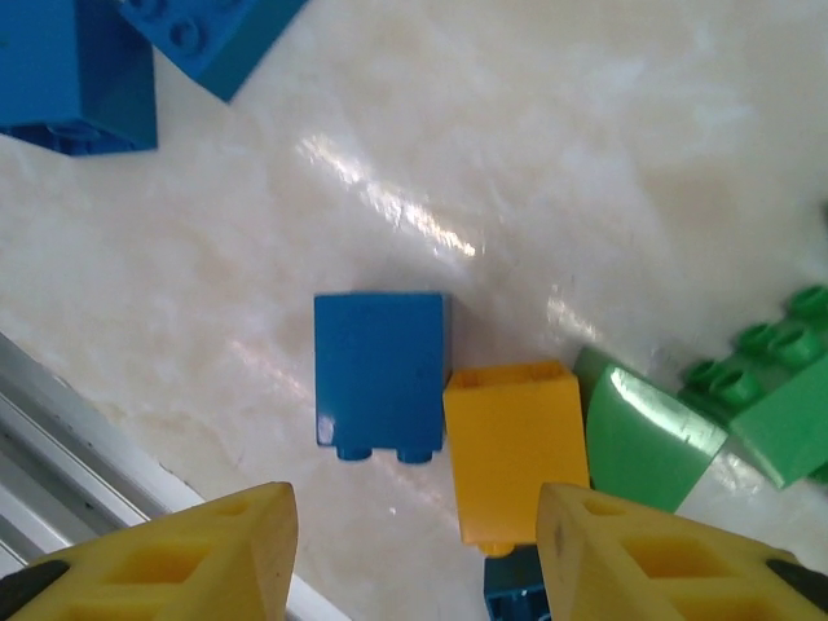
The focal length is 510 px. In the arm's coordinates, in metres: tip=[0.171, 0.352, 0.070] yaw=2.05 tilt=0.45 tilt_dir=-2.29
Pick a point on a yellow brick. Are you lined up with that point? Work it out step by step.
Yellow brick: pixel (511, 453)
Going straight down, the gripper lands at: (438, 458)
Gap right in the image: about 0.017 m
Gap up in the image: about 0.002 m
Image right, in the arm's axes = (cos(yaw), sin(yaw)) = (cos(2.05), sin(2.05)) = (-0.461, 0.887)
Image up, in the arm's axes = (-sin(yaw), cos(yaw)) = (-0.887, -0.461)
Move = gap right * image right + gap up * image up = 0.017 * (-0.461, 0.887) + 0.002 * (-0.887, -0.461) = (-0.010, 0.014) m
Goal = tip + move = (0.171, 0.352) + (-0.010, 0.014) = (0.161, 0.366) m
Distance to move = sqrt((-0.010)^2 + 0.014^2) = 0.017 m
Lined up (within 0.02 m)? 0.017 < 0.02, so yes
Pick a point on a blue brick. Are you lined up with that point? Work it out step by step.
Blue brick: pixel (382, 388)
Going straight down, the gripper lands at: (438, 458)
Gap right in the image: about -0.014 m
Gap up in the image: about 0.016 m
Image right, in the arm's axes = (cos(yaw), sin(yaw)) = (cos(2.05), sin(2.05)) = (-0.461, 0.887)
Image up, in the arm's axes = (-sin(yaw), cos(yaw)) = (-0.887, -0.461)
Move = gap right * image right + gap up * image up = -0.014 * (-0.461, 0.887) + 0.016 * (-0.887, -0.461) = (-0.008, -0.020) m
Goal = tip + move = (0.171, 0.352) + (-0.008, -0.020) = (0.163, 0.332) m
Distance to move = sqrt((-0.008)^2 + (-0.020)^2) = 0.022 m
Lined up (within 0.02 m)? 0.022 >= 0.02, so no
